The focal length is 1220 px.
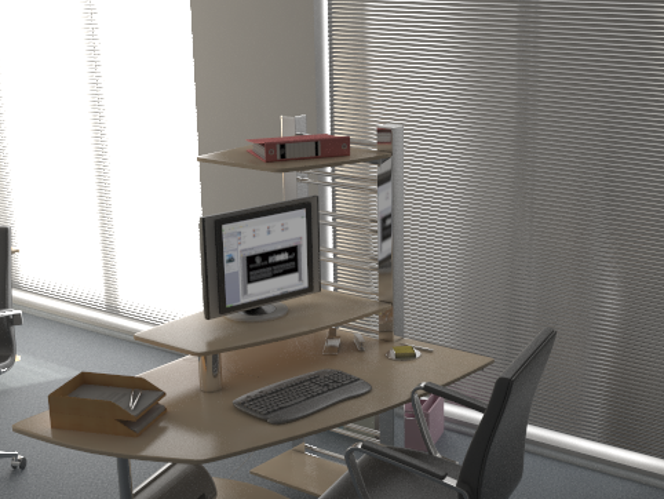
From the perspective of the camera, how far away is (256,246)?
14.6 feet

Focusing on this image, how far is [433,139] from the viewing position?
18.2 feet

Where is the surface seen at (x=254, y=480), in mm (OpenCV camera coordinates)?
(-336, 995, 5232)

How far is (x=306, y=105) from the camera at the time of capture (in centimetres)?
587

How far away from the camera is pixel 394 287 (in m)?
4.68

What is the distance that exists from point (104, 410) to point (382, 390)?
0.96m

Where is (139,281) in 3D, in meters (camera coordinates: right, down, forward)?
(-1.09, 0.19, 7.01)

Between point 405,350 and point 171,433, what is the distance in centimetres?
105

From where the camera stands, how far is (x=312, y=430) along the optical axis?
3.91 meters

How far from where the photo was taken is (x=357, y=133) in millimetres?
5797

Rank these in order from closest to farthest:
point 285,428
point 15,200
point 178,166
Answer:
point 285,428
point 178,166
point 15,200

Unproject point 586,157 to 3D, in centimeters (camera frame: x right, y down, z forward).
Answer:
(105, -38, 507)

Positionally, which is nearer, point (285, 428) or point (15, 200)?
point (285, 428)

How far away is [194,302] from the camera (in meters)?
6.78

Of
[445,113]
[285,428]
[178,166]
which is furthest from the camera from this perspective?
[178,166]

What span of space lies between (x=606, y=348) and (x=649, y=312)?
0.27m

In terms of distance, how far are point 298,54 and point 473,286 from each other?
4.51ft

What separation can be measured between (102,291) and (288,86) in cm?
203

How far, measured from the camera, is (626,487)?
16.7 ft

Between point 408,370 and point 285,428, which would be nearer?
point 285,428

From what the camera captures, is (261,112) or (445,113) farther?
(261,112)

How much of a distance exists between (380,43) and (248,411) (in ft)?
7.25

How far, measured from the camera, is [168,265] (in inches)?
270
